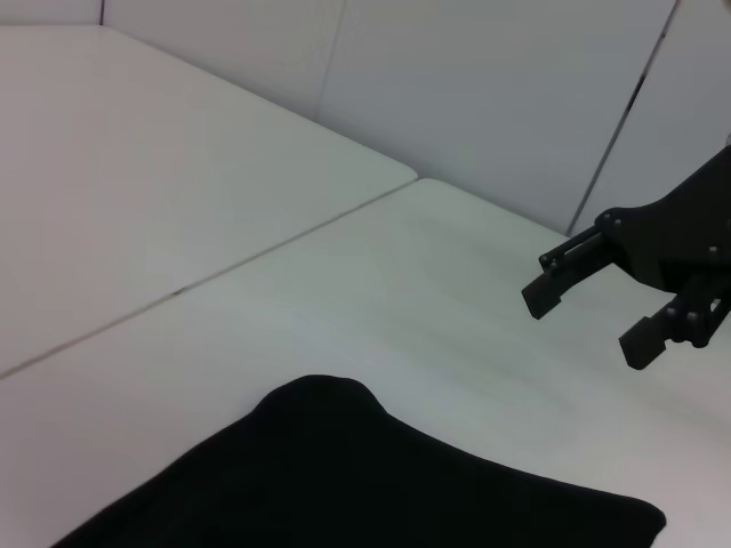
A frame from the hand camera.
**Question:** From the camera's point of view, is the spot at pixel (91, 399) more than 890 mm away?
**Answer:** No

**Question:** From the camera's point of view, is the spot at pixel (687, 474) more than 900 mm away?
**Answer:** No

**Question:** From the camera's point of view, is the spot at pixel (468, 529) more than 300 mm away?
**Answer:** Yes

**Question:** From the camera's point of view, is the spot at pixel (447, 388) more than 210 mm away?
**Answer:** Yes

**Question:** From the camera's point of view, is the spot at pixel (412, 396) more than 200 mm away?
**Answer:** Yes

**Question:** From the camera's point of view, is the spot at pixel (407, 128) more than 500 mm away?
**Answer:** Yes

